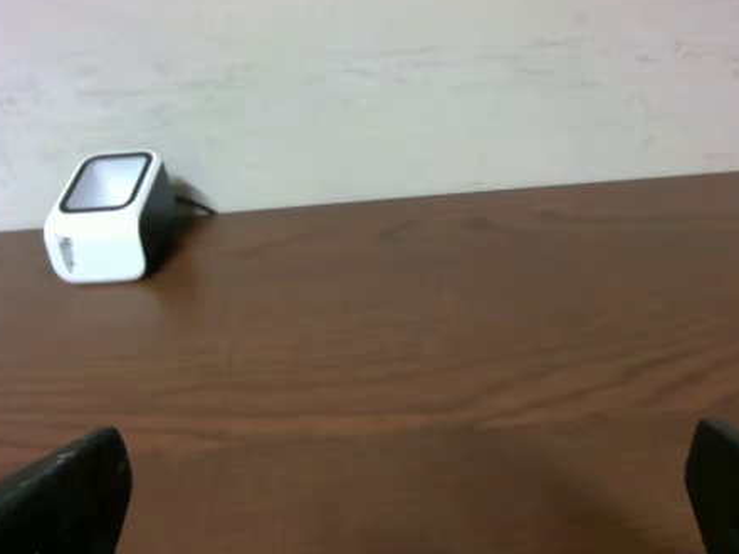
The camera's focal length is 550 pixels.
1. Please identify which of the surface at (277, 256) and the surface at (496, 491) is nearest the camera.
The surface at (496, 491)
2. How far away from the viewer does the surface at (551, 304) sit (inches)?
16.2 in
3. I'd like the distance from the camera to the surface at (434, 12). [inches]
20.5 in
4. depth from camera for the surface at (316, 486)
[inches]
11.6 in
